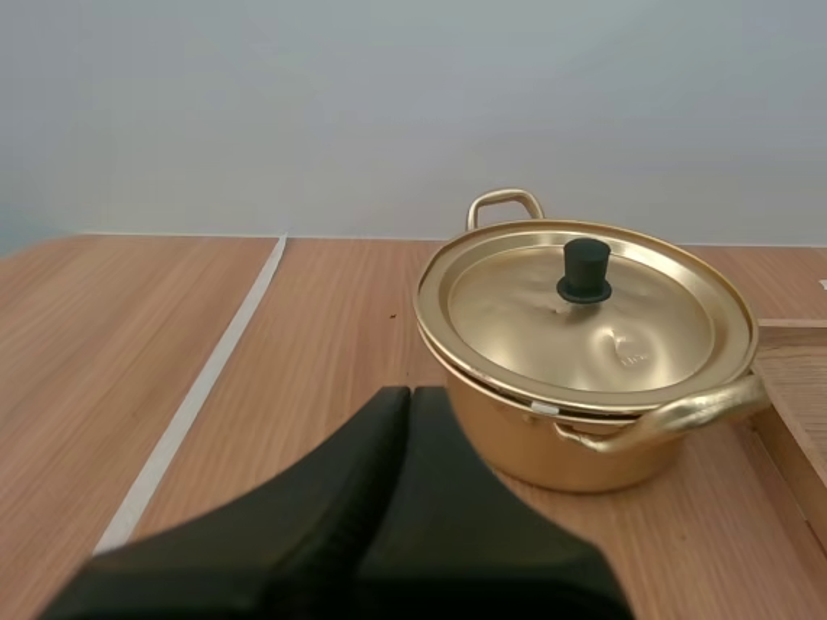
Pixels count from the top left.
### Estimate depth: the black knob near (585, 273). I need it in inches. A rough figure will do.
Looks like 11 inches.

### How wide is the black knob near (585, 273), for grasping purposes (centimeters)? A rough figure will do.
My estimate is 2 centimeters.

